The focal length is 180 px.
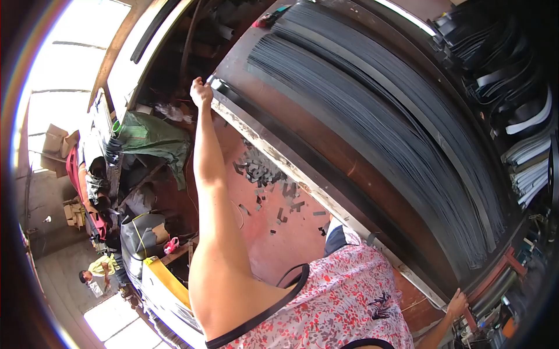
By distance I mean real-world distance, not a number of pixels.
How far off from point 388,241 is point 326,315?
44.4 centimetres

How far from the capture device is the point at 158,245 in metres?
1.177

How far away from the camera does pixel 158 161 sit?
5.260ft

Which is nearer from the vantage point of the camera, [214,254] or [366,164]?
[214,254]

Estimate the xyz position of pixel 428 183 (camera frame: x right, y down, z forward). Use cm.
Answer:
(42.2, 2.4, 42.6)

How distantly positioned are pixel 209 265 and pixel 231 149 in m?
1.485

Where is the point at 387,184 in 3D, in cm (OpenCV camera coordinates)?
(29.6, 2.9, 48.3)

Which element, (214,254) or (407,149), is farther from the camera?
(407,149)

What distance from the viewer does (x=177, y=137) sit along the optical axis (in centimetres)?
142.6

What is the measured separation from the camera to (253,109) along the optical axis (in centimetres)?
50.4

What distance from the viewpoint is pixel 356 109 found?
46.5 cm

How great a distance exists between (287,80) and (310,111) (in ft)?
0.418

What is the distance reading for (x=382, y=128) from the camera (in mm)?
450

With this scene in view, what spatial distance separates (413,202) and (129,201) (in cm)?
269.8

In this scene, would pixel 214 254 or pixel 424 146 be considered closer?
pixel 214 254

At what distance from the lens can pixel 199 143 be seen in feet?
1.228

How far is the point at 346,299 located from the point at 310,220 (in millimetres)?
1230

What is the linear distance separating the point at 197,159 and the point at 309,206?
1.161m

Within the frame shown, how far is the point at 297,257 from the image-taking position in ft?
4.823

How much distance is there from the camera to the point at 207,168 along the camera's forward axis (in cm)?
34.3

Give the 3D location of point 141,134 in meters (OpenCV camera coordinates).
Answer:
(-1.335, -0.365, 1.172)
